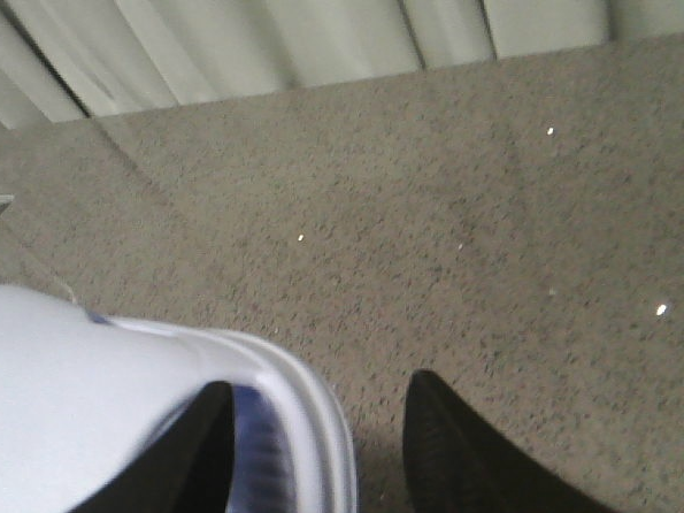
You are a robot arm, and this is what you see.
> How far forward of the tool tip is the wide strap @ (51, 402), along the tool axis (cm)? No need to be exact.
3
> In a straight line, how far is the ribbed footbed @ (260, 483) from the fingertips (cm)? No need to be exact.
3
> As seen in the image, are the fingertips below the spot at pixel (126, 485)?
No.
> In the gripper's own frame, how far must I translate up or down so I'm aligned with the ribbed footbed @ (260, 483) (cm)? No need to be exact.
down 2
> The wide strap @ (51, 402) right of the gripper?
No.
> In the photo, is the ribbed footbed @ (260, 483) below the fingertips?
Yes.
